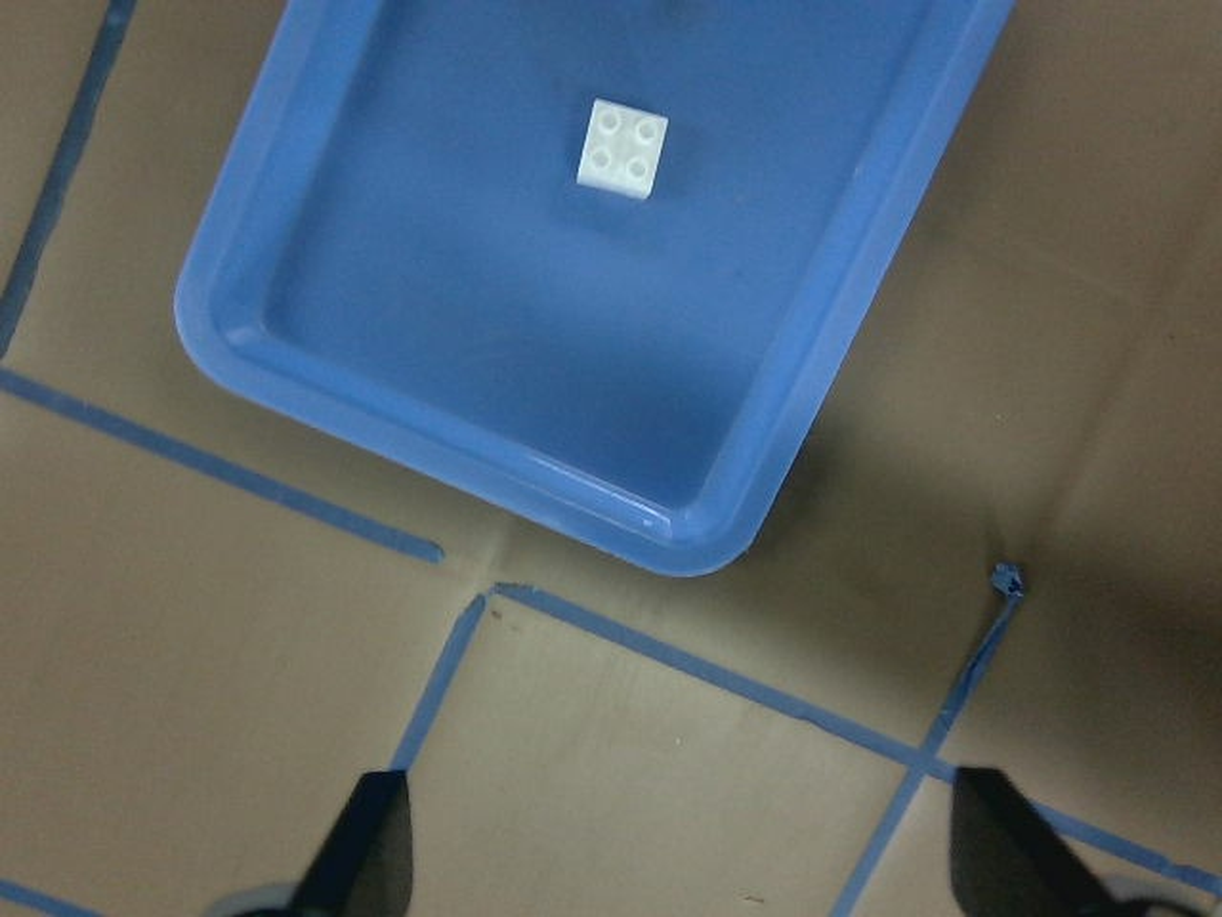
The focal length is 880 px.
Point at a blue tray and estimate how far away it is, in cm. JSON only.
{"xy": [608, 363], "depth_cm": 42.0}
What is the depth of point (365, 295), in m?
0.407
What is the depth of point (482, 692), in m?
0.448
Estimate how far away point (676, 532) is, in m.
0.415
